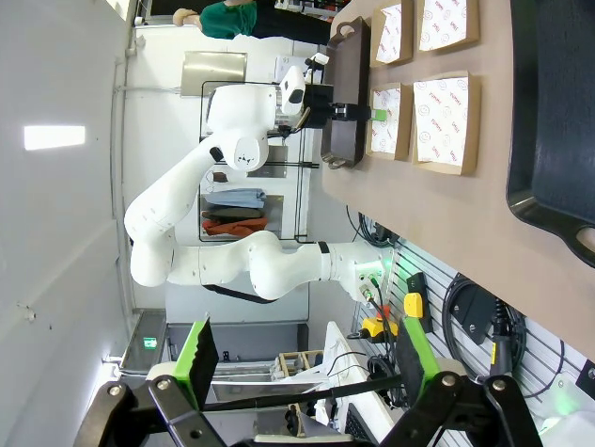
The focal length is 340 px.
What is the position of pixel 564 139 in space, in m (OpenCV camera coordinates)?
(0.272, -0.087, 0.266)

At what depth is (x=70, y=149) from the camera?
246.8 cm

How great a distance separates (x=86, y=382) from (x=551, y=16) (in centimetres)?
358.1

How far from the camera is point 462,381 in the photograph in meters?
0.09

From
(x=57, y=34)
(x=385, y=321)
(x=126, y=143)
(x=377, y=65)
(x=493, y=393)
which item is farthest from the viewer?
(x=126, y=143)

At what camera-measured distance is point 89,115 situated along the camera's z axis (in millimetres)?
2830

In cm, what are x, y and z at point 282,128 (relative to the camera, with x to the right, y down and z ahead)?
(-2.9, -18.4, 64.2)

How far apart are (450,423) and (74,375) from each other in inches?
124.59

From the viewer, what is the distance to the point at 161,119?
12.923 ft

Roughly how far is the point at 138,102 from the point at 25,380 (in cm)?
344.7

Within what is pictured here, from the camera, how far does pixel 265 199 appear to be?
175.65 inches

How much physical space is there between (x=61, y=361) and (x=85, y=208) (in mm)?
1466

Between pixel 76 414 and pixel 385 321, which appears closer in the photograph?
pixel 385 321

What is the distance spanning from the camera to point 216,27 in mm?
2512

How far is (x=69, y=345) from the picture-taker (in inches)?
89.50

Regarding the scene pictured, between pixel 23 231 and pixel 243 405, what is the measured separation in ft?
6.98

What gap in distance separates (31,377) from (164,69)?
3.71 m

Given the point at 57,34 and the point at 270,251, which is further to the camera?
the point at 57,34

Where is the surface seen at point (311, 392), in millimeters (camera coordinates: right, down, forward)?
(27, 327, 605)

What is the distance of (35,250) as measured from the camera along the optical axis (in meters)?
1.91

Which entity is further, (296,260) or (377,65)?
(296,260)

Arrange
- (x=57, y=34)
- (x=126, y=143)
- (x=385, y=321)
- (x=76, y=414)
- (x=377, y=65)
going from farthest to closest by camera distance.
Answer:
1. (x=126, y=143)
2. (x=76, y=414)
3. (x=57, y=34)
4. (x=385, y=321)
5. (x=377, y=65)

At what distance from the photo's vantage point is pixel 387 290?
94.6cm
